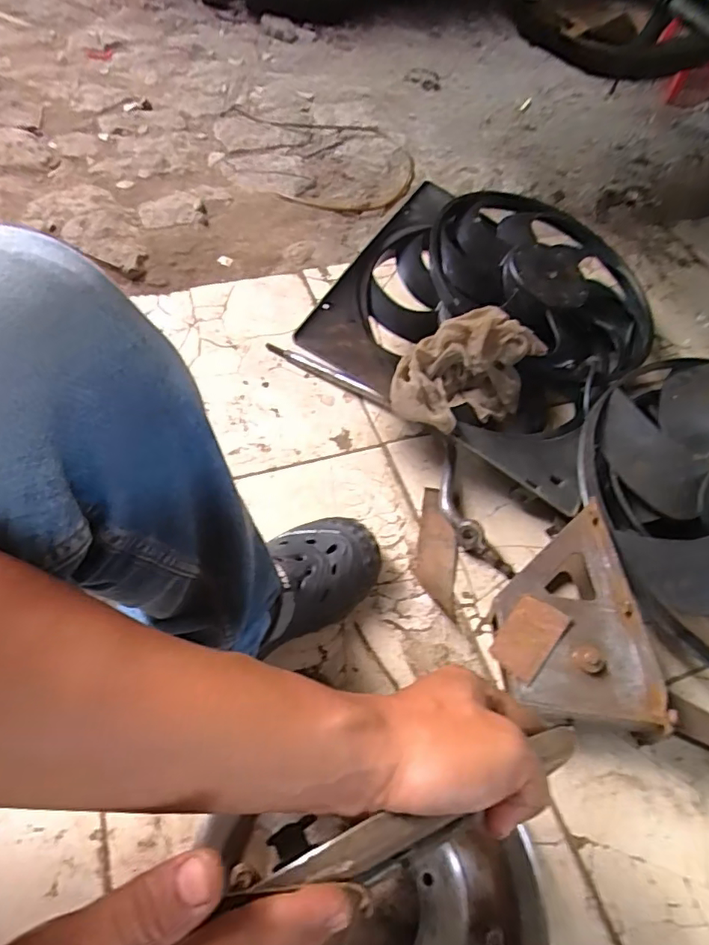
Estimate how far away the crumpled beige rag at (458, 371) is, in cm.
71.8
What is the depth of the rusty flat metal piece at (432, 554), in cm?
68.1
